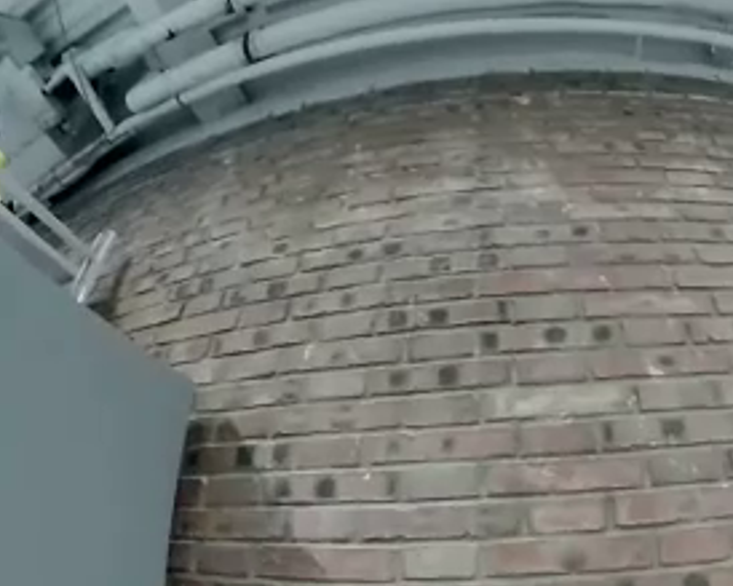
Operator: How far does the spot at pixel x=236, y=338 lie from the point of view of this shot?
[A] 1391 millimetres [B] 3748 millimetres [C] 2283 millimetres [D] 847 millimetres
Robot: [D]
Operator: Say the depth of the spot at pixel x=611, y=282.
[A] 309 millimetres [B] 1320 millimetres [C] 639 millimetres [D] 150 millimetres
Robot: [C]
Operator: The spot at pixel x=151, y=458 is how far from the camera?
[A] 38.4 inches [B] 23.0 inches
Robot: [B]
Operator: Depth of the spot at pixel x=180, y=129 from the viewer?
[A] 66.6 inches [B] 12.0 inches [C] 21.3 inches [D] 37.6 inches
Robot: [A]
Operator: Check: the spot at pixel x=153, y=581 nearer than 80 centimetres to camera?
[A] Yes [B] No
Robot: [A]
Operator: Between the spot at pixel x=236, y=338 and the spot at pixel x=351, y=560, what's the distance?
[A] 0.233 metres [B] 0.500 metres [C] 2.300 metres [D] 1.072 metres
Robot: [B]
